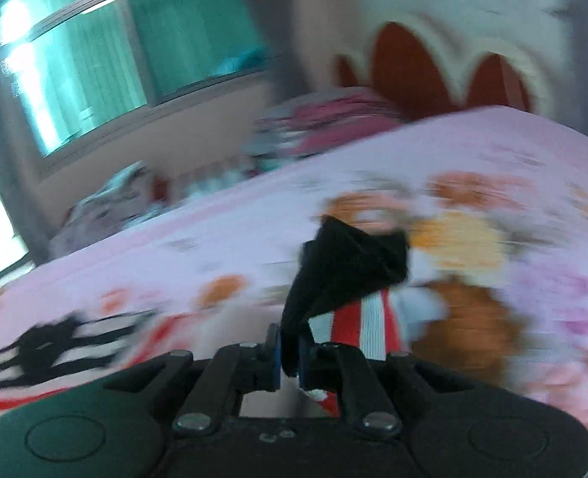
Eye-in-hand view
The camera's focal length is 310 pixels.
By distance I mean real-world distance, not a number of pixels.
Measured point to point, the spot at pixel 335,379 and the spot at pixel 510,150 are 22 inches apart.
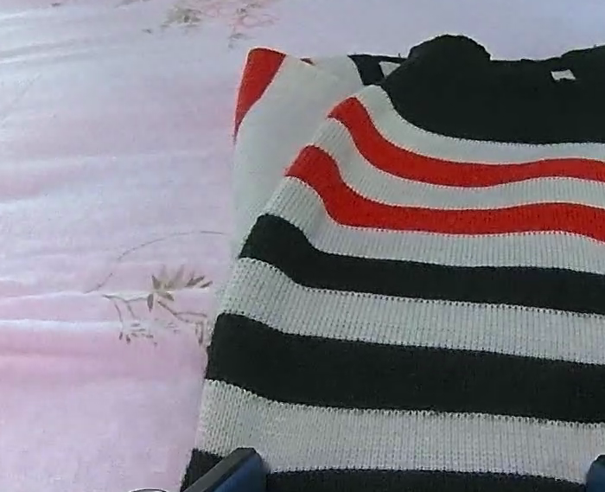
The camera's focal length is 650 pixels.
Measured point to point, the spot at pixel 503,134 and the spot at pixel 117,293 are 7 inches apart.
